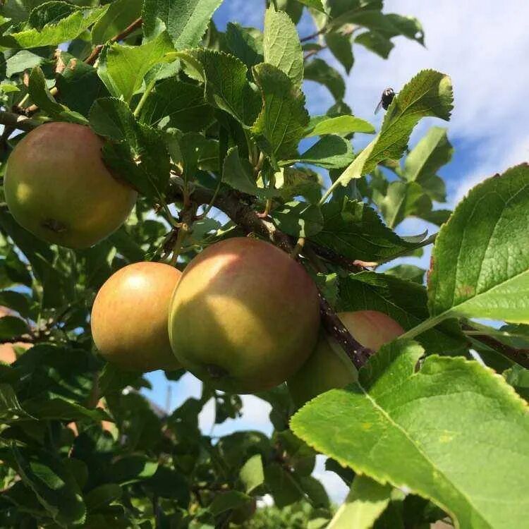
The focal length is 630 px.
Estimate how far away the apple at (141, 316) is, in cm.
30.7
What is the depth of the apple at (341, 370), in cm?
27.7
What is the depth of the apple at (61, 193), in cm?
33.3
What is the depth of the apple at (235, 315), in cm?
26.4
